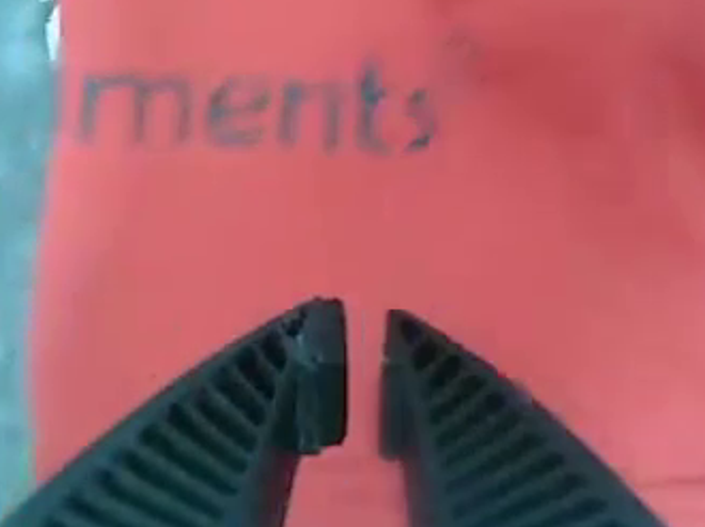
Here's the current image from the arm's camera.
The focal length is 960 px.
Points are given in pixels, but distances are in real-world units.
The segment joining the spot at pixel (165,94) and the spot at pixel (550,48) has a length of 6.9 cm.
Of the spot at pixel (550,48) and the spot at pixel (253,457), the more distant from the viewpoint is the spot at pixel (550,48).
Taking depth into account, the spot at pixel (466,220) and the spot at pixel (676,11) are 5.4 cm apart.
Seen from the camera, the spot at pixel (466,220) lies at a depth of 18.2 cm.
Measured point to point, the spot at pixel (253,457) and the spot at pixel (39,205) are 15.0 cm apart.
Looking at the spot at pixel (676,11) and the spot at pixel (39,205), what sits nearer the lens is the spot at pixel (676,11).
The z-distance from the camera to the spot at pixel (165,94) is 16.8 cm.
The picture puts the spot at pixel (5,455) at a depth of 25.2 cm.
